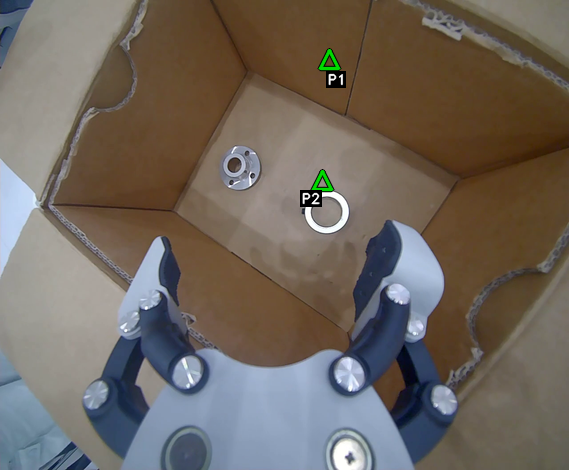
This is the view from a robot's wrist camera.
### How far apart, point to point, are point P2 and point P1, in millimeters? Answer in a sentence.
The distance from point P2 to point P1 is 122mm.

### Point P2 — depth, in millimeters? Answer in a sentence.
As far as I can tell, point P2 is 258mm from the camera.

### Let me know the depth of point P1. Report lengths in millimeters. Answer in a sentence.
The estimated depth of point P1 from the camera is 175mm.

